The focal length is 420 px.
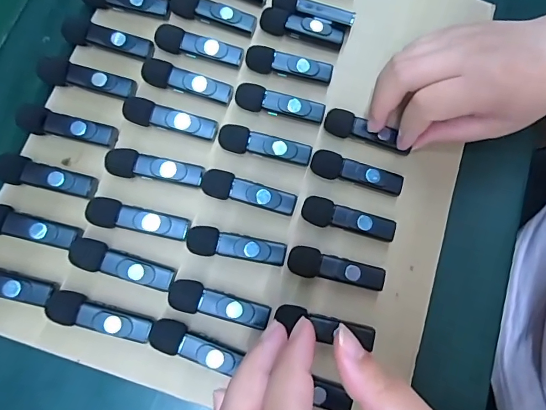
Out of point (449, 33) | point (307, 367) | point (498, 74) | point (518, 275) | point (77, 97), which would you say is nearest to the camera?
point (307, 367)

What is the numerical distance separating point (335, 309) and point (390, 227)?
0.217ft

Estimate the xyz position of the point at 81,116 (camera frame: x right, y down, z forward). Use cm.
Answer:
(-13.5, -6.3, 29.9)

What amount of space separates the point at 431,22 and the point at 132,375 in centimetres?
34.3

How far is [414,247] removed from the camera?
293 millimetres

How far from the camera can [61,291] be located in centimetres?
27.3

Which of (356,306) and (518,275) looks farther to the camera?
(518,275)

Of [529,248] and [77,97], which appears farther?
[529,248]

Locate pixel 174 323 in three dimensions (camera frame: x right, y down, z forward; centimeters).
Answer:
(-6.1, 7.4, 27.4)

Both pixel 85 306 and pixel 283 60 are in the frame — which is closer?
pixel 85 306

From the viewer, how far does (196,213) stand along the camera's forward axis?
29.1 cm

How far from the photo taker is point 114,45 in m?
0.299

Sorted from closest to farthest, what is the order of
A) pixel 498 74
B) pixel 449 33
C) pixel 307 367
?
1. pixel 307 367
2. pixel 498 74
3. pixel 449 33

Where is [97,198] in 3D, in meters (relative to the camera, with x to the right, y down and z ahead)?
(-0.115, -0.005, 0.282)

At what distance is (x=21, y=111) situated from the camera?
0.285 m

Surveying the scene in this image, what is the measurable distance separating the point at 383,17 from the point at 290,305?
0.791ft

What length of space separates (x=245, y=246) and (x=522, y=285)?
0.239m

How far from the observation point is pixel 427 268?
29.5cm

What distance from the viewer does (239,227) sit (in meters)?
0.291

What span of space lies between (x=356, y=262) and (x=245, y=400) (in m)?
0.133

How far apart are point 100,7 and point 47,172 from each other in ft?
0.435

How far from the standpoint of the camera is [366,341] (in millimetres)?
272

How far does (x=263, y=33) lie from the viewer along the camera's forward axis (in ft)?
1.026
